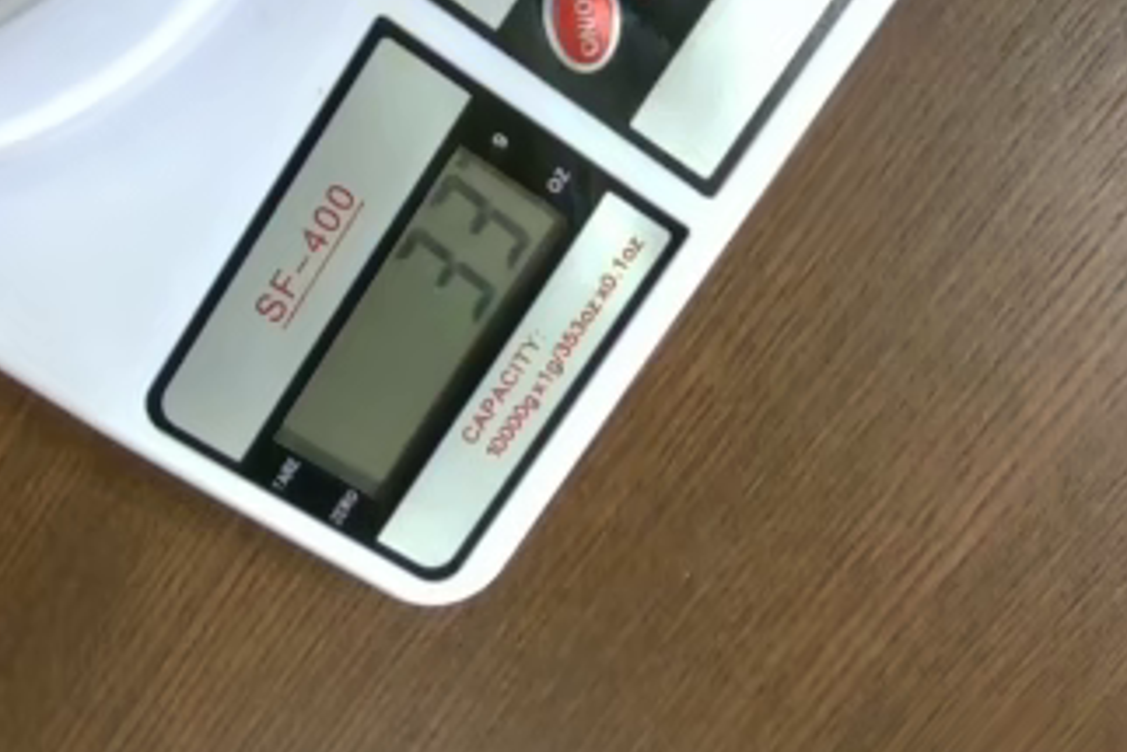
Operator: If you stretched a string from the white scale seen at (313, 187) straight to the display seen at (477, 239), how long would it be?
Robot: 25 mm
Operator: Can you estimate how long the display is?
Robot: It measures roughly 51 mm.
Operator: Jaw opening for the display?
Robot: Somewhere near 19 mm.
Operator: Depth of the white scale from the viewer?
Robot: That's 165 mm.
